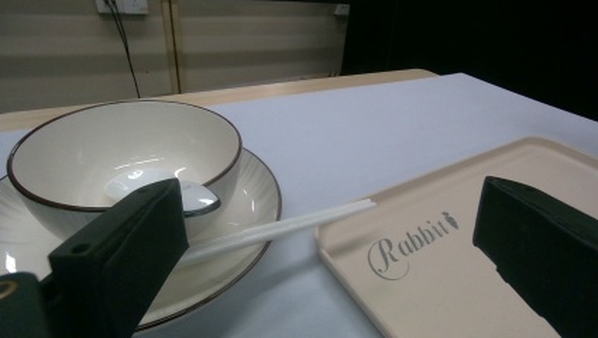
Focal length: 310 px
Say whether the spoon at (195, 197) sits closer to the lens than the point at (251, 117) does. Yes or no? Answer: Yes.
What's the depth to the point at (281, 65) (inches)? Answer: 69.9 inches.
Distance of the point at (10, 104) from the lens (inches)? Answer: 45.6 inches.
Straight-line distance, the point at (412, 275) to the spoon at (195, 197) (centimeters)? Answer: 15.2 centimeters.
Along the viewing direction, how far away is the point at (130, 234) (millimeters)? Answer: 64 millimeters.
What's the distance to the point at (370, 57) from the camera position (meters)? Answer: 1.510 meters.
